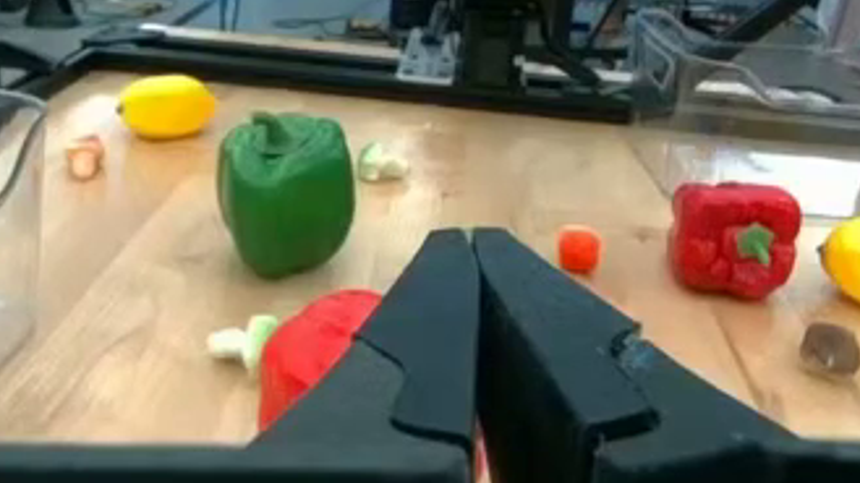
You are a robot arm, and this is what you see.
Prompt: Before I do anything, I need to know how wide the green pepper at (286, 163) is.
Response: around 7.1 centimeters

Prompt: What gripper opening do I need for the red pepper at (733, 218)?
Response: around 6.5 centimeters

